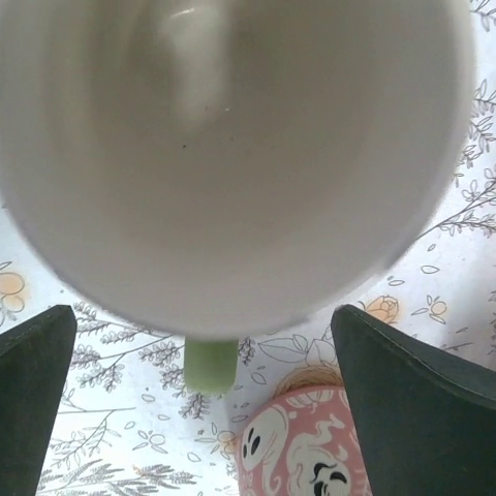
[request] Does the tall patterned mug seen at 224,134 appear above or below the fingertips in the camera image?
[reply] Above
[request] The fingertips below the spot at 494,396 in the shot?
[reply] No
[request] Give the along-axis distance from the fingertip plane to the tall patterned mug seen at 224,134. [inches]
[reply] 2.5 in
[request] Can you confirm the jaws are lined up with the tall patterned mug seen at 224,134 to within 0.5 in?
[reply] No
